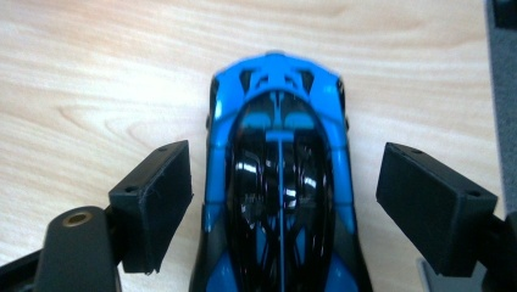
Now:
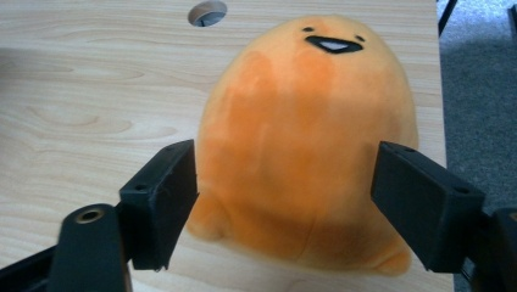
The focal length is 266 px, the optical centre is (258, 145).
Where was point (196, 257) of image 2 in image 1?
out of view
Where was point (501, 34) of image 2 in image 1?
out of view
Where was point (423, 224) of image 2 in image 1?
on the gripper
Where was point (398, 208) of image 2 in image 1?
on the gripper
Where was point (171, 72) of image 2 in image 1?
out of view
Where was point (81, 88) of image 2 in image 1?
out of view
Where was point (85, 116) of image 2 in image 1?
out of view
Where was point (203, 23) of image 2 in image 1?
out of view
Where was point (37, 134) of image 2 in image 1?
out of view
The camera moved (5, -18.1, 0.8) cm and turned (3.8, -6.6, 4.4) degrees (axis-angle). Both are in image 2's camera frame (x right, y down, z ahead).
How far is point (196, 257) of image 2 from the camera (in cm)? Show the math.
Same point in image 1: out of view, so can't triangulate
Estimated depth ≈ 19.3 cm
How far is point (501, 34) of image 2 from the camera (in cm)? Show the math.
Same point in image 1: out of view, so can't triangulate
Estimated depth ≈ 98.3 cm
